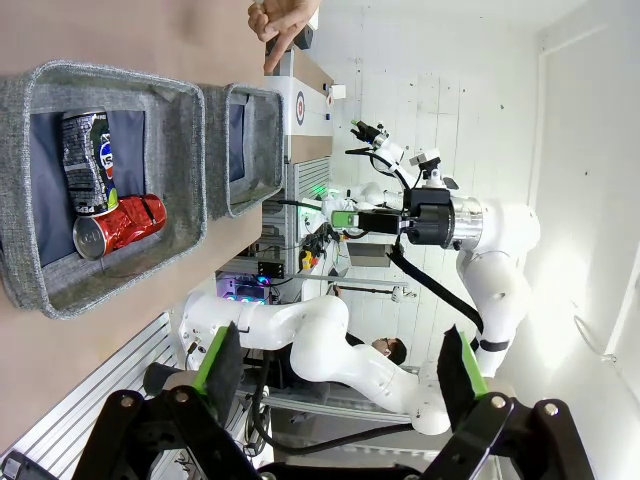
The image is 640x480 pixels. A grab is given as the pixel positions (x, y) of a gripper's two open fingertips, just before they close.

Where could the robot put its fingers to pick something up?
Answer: [[59, 193], [114, 173]]

